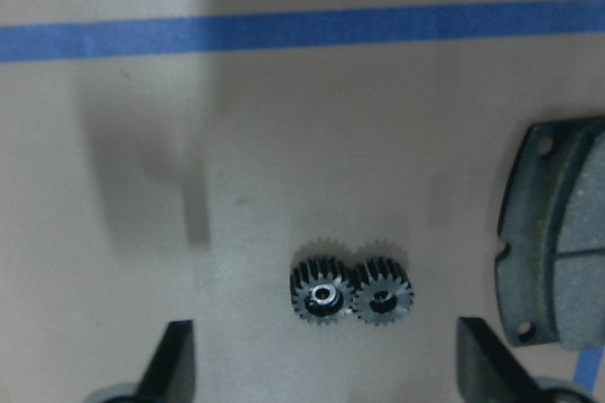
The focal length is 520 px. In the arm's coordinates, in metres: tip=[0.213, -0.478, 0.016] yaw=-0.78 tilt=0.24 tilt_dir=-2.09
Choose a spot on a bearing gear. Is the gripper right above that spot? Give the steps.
Bearing gear: at (322, 308)
Going straight down, the gripper lands at: (316, 304)
Gap right in the image: about 0.001 m
Gap up in the image: about -0.003 m
Image right, in the arm's axes = (cos(yaw), sin(yaw)) = (cos(-0.78), sin(-0.78)) = (0.711, -0.703)
Image up, in the arm's axes = (-sin(yaw), cos(yaw)) = (0.703, 0.711)
Move = gap right * image right + gap up * image up = 0.001 * (0.711, -0.703) + (-0.003) * (0.703, 0.711) = (-0.001, -0.003) m
Target = tip + move = (0.213, -0.478) + (-0.001, -0.003) = (0.212, -0.481) m
Length of the move = sqrt((-0.001)^2 + (-0.003)^2) = 0.003 m
Lined up (within 0.02 m)? 0.003 < 0.02, so yes
